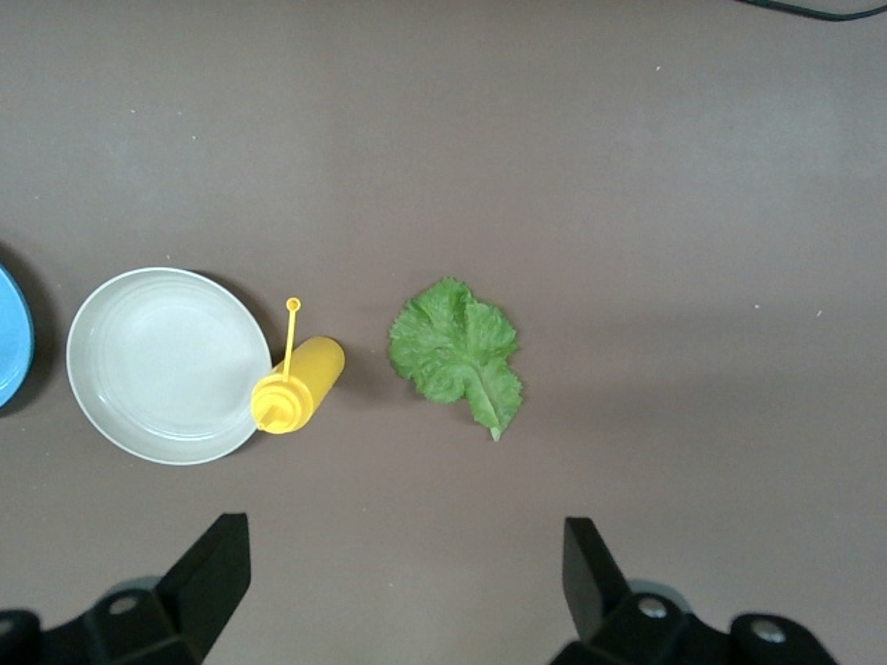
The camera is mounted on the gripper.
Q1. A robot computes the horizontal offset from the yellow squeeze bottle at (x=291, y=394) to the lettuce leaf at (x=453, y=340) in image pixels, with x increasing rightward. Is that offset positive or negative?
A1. positive

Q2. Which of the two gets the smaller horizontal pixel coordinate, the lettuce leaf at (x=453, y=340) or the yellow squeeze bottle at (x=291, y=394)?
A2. the yellow squeeze bottle

